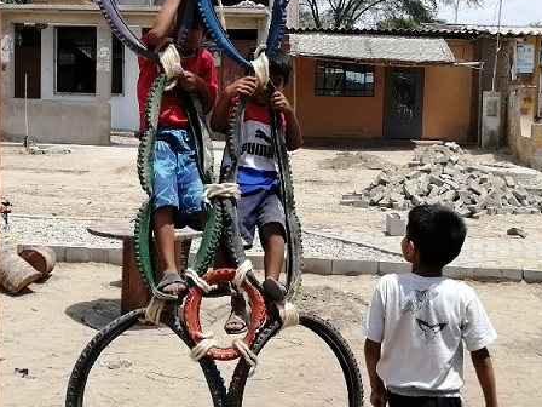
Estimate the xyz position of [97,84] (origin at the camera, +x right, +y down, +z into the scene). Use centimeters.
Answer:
(-424, -291, 2213)

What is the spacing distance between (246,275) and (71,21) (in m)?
19.3

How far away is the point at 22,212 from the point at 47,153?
306 inches

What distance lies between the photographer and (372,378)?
3267 mm

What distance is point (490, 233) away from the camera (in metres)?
11.2

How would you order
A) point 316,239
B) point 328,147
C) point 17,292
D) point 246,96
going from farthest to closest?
point 328,147
point 316,239
point 17,292
point 246,96

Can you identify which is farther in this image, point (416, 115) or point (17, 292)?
point (416, 115)

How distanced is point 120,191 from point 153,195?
10.2m

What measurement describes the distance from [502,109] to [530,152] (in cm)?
354

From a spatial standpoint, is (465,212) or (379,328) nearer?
(379,328)

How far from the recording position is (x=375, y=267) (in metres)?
8.57

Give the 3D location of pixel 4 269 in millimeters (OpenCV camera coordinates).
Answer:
(-2190, 540, 7493)

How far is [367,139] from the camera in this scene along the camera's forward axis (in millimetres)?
24103

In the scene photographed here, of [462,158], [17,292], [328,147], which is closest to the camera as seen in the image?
[17,292]

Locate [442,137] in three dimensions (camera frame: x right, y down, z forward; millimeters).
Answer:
(4475, -1733, 24013)

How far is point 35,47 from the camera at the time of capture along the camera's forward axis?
26.6m

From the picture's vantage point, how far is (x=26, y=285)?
7489 millimetres

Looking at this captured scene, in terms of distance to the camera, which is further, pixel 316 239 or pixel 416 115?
pixel 416 115

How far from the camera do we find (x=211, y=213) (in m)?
3.69

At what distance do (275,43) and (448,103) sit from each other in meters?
20.9

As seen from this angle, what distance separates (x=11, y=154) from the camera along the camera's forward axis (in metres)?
18.7

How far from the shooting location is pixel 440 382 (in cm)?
310

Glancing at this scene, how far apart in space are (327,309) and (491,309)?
1.39 metres
